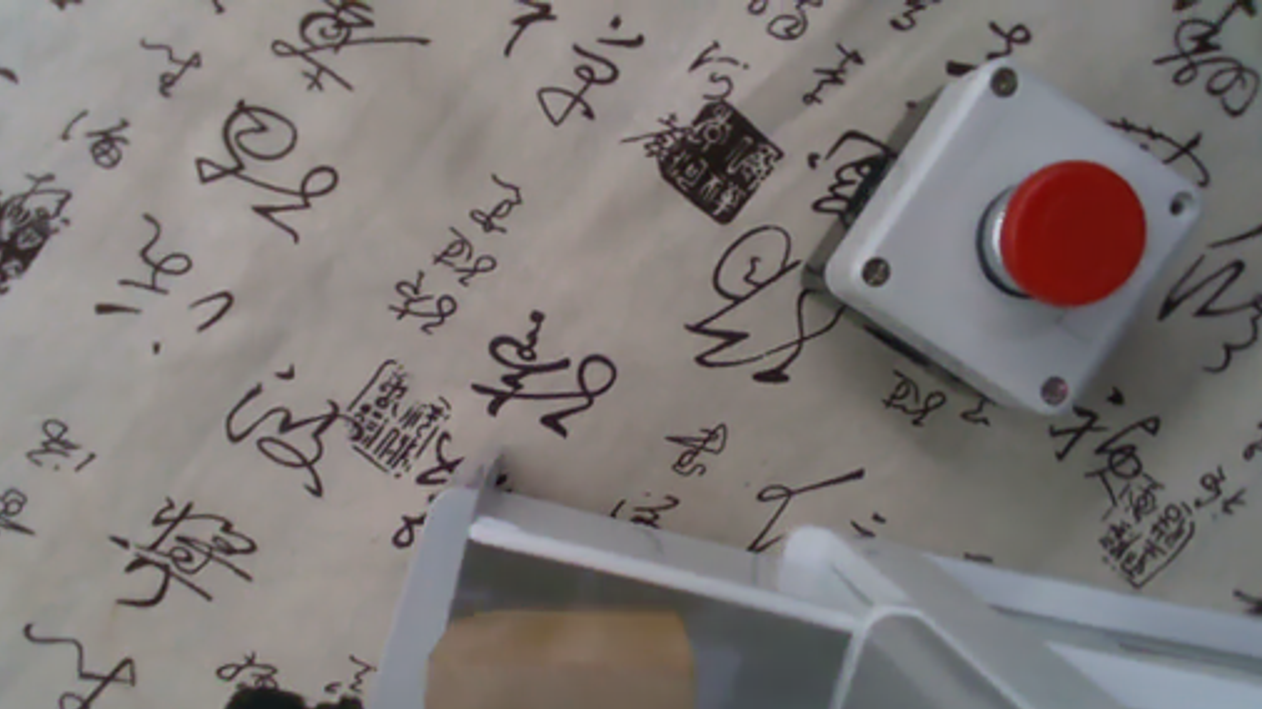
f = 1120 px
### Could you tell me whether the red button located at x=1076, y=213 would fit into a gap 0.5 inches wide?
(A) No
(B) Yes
A

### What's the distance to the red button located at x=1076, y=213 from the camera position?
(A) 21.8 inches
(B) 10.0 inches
B

